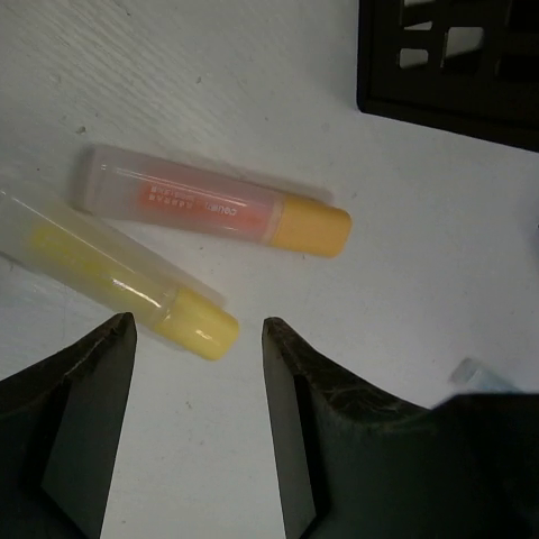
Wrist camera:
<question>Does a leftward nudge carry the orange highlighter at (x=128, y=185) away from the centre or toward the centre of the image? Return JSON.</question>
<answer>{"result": "away from the centre"}</answer>
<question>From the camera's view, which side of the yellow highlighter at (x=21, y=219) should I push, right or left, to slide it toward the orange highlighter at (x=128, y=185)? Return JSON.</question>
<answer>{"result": "left"}</answer>
